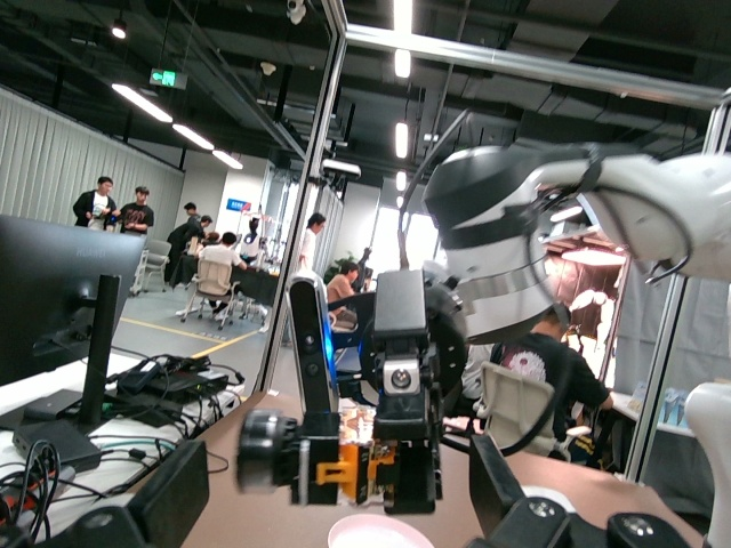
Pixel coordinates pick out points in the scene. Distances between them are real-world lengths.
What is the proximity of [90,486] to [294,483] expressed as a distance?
738 mm

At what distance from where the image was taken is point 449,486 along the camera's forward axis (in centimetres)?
104.1

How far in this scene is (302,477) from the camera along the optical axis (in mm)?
207

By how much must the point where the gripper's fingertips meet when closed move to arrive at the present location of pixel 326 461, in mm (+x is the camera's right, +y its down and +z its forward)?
(-10, 24, 43)

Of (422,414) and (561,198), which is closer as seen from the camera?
(422,414)

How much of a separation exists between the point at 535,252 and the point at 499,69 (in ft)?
4.025

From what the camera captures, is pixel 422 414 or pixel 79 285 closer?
pixel 422 414

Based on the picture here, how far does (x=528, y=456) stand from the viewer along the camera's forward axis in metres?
1.380

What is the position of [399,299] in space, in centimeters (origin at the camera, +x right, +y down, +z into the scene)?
(2.0, 1.3, 29.0)

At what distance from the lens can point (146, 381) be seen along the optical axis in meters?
1.122

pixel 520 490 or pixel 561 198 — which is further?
pixel 561 198

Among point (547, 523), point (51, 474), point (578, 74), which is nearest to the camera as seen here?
point (547, 523)

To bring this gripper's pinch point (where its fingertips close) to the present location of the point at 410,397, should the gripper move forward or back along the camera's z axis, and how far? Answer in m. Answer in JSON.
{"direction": "forward", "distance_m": 0.059}

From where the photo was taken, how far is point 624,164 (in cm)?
42.7

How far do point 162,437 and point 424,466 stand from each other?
3.097 ft

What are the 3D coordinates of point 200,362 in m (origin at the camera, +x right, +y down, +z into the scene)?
(-0.512, 0.254, 1.340)

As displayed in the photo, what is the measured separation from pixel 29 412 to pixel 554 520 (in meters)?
1.140

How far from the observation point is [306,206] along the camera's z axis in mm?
1376

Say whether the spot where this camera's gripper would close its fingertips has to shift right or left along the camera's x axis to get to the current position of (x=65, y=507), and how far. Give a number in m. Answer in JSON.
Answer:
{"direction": "left", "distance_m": 0.462}

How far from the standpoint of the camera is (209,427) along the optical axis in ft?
3.517

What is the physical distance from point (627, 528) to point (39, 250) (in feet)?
3.216

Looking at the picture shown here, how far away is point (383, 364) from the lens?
251 millimetres

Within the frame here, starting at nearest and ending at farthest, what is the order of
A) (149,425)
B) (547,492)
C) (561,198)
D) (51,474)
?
(561,198)
(51,474)
(149,425)
(547,492)

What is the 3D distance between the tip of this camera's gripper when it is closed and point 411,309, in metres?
0.128

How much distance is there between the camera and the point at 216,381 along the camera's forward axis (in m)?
1.293

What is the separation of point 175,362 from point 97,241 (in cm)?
43.4

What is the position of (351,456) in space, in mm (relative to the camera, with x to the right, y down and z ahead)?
(-8, 82, 205)
